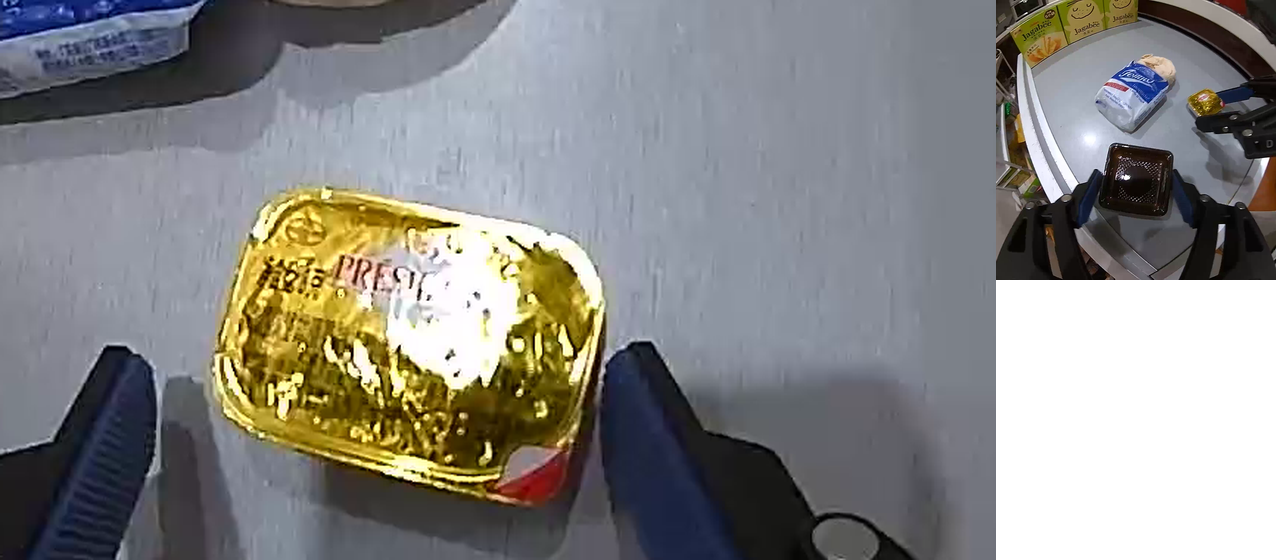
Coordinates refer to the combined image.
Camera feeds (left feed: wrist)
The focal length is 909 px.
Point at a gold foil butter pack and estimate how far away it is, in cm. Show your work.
Pixel: (416, 338)
Endpoints: (227, 293), (598, 388)
Span in pixels = √((598 - 227)² + (388 - 293)²) = 383 px
Real span ≈ 4.9 cm
Depth = focal length × real span / span in pixels = 909 × 4.9 / 383 = 11.6 cm
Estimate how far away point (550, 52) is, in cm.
13.9
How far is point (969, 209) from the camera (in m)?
0.12
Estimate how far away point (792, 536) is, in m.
0.07
